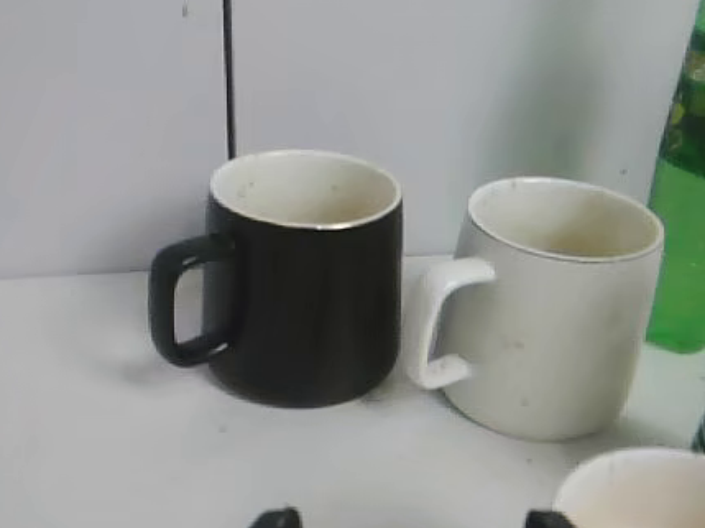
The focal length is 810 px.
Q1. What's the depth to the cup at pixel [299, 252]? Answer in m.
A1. The depth of the cup at pixel [299, 252] is 0.31 metres.

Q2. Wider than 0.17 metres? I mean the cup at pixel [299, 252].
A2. No

